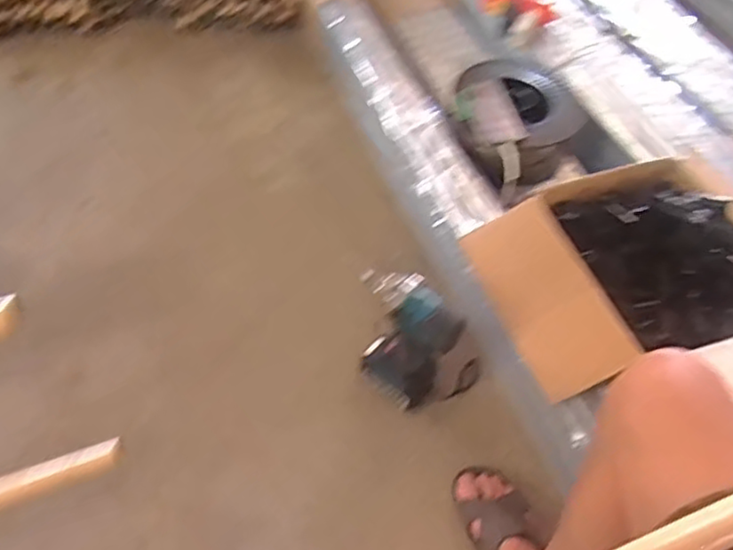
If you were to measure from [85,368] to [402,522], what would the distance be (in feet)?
1.821

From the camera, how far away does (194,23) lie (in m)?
1.576

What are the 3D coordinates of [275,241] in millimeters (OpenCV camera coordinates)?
(-168, -63, 1205)

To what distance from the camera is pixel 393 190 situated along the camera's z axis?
116.3cm

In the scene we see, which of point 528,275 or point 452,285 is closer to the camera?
point 528,275

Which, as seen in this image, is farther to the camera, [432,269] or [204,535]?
[432,269]

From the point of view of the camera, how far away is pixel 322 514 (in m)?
0.961

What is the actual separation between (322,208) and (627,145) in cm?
56.5

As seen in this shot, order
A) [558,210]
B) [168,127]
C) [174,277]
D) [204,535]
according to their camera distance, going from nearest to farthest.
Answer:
1. [204,535]
2. [558,210]
3. [174,277]
4. [168,127]

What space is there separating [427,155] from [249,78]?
55.2cm

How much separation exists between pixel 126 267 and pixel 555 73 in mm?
891

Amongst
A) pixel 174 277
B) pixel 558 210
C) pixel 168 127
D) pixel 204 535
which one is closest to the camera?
pixel 204 535

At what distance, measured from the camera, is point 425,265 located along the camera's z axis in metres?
1.116

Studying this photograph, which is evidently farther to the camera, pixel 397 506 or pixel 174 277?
pixel 174 277

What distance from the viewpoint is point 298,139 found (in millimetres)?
1320

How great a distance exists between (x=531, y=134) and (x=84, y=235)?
842 millimetres

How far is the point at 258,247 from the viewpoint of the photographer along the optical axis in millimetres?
1203

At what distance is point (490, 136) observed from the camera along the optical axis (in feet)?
3.729

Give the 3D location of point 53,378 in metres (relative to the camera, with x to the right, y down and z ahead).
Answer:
(-0.493, 0.164, 1.024)

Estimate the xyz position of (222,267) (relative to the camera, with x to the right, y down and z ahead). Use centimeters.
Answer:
(-26.4, -1.5, 119.2)

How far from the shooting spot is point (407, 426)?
3.343 feet

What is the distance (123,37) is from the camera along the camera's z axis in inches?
63.01

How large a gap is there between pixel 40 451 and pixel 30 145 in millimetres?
763
